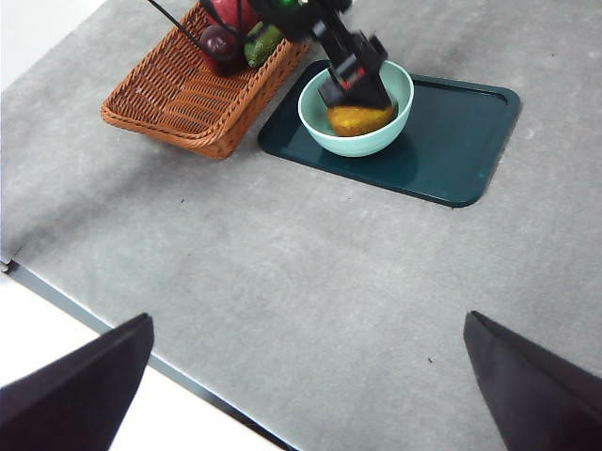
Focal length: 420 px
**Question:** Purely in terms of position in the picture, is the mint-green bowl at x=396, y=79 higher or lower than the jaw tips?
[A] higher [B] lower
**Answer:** A

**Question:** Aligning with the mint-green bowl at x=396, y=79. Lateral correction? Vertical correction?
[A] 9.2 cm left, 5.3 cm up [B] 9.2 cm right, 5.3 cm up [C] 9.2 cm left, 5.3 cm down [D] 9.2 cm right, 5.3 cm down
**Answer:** B

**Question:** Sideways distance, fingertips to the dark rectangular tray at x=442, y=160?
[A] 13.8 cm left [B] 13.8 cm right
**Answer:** B

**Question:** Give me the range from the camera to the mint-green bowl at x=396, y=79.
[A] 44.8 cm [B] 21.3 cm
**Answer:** A

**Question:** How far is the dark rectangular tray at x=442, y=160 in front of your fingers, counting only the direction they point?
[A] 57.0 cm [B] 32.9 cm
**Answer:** B

